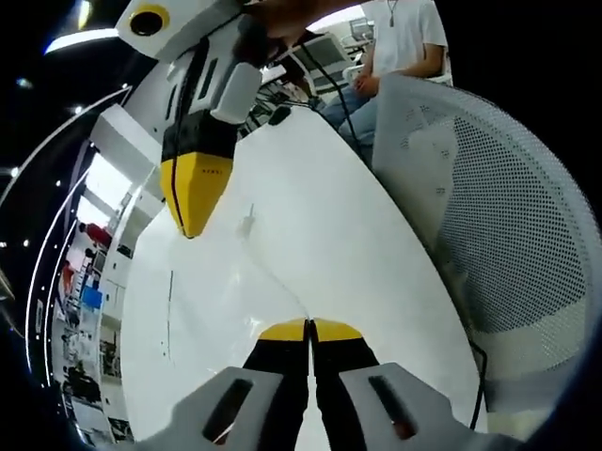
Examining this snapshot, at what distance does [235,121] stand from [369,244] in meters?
0.23

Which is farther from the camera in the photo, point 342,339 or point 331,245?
point 331,245

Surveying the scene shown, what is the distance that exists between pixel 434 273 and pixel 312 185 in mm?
266

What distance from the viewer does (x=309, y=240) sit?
31.9cm

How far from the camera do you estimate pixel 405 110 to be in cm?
20.3

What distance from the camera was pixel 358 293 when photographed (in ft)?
0.78

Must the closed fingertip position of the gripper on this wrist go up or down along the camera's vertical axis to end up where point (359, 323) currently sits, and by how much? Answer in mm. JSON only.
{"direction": "down", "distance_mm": 71}

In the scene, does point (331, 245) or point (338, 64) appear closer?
point (331, 245)

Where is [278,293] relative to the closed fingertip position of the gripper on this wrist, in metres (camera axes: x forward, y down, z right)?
(0.169, 0.054, -0.039)

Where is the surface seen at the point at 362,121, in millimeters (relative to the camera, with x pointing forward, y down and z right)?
(532, -320, 174)

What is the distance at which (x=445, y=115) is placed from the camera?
15.3cm

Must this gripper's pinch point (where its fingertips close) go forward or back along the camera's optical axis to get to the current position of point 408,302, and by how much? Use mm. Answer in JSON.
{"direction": "forward", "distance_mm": 78}

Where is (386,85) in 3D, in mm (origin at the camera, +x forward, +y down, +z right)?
(208, -194, 111)

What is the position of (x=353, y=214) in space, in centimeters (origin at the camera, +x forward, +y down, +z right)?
(30.4, -1.7, 7.4)

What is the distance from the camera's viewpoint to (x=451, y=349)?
0.15 m

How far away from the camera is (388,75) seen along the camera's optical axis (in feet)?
0.64

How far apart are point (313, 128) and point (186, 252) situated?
49.6cm

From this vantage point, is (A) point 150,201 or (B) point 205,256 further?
(A) point 150,201

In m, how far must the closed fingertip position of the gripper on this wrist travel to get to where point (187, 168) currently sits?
0.10

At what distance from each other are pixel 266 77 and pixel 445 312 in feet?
2.87

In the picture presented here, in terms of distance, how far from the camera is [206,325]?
1.062 feet

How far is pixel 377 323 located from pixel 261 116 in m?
2.09

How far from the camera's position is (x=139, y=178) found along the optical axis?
10.120 feet

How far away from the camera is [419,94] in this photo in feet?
0.56

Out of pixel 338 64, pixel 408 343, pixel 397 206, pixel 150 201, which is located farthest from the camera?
pixel 150 201

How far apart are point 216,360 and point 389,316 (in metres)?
0.30

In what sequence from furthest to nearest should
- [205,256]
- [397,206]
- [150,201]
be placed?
[150,201] → [205,256] → [397,206]
